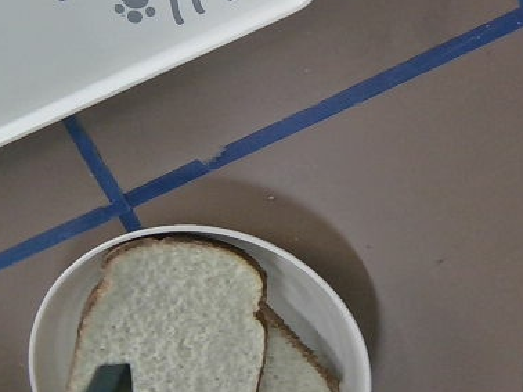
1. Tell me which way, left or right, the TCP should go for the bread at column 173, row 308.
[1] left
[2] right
[1] left
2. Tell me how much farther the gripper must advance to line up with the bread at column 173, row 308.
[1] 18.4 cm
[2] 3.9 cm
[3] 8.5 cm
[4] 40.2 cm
[1] 18.4 cm
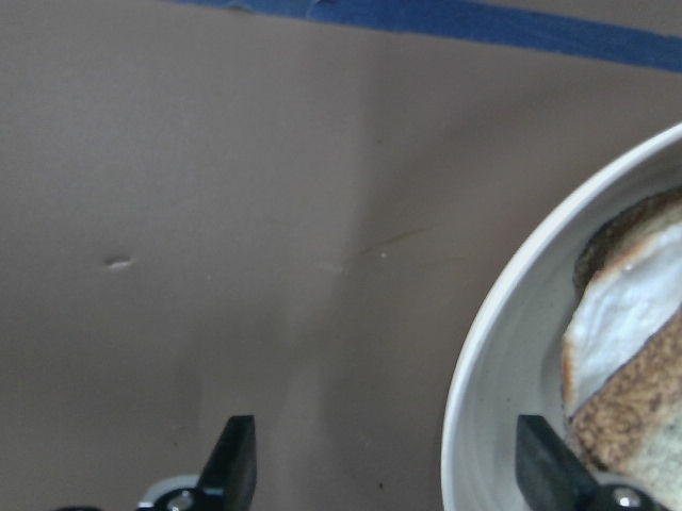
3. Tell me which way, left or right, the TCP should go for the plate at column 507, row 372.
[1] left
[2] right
[2] right
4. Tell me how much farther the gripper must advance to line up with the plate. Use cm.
1.1 cm
